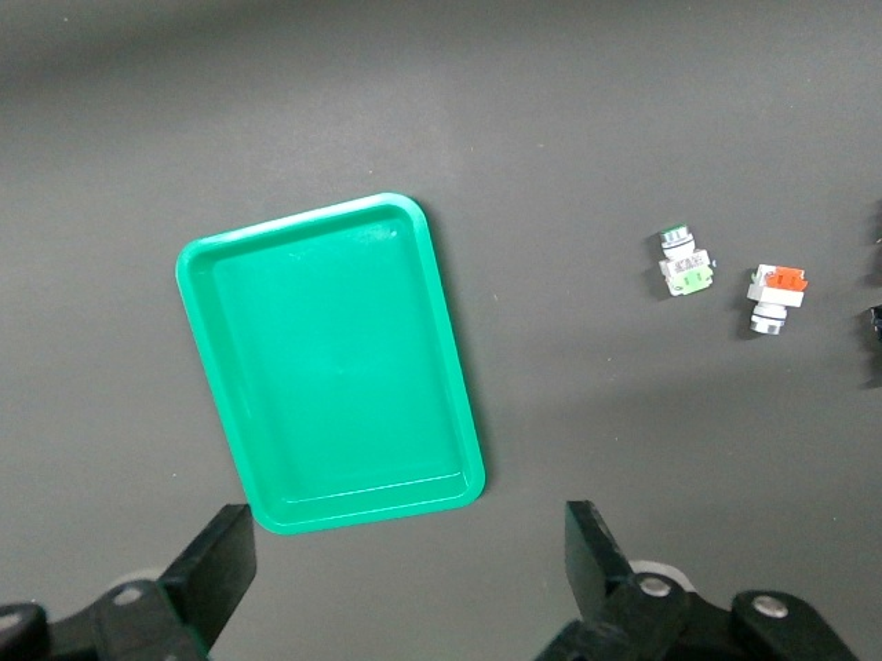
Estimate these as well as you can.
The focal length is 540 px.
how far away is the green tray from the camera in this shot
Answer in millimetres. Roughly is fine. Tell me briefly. I'd say 573 millimeters.
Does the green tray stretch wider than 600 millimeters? no
